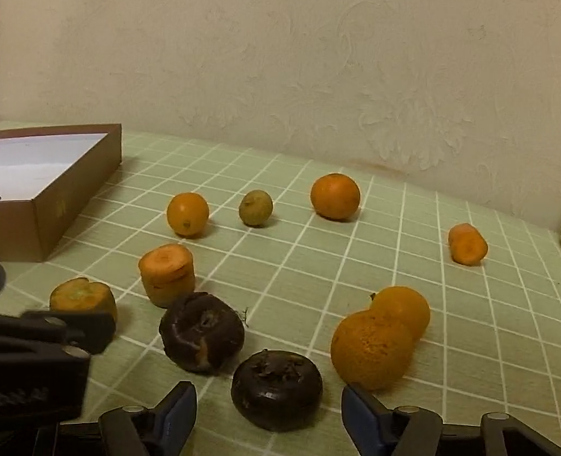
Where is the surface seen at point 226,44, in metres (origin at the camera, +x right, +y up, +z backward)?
(-0.068, 0.242, -0.496)

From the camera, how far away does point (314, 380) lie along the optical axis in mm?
163

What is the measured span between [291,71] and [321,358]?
388 mm

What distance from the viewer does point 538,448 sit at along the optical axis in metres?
0.066

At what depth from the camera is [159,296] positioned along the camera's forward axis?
218 mm

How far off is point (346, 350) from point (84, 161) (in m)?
0.261

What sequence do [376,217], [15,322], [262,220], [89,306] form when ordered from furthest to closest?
1. [376,217]
2. [262,220]
3. [89,306]
4. [15,322]

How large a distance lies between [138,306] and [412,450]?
0.186 meters

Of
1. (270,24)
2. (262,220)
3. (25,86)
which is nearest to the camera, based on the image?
(262,220)

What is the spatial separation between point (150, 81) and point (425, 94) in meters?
0.369

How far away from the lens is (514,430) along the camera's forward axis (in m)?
0.075

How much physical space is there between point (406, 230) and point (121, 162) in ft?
1.020

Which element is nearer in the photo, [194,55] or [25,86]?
[194,55]

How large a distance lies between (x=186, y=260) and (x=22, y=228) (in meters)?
0.122

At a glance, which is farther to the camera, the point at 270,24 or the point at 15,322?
the point at 270,24

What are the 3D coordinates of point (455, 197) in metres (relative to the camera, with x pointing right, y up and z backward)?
(0.207, 0.041, -0.459)

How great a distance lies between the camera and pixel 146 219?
1.049 feet

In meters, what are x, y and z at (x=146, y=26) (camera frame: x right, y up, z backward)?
(-0.184, 0.293, -0.511)

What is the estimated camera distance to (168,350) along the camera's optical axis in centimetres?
18.0

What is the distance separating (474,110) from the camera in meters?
0.438

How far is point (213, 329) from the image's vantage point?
0.604 ft

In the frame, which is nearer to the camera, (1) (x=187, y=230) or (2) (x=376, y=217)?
(1) (x=187, y=230)

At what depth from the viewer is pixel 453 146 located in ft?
1.517
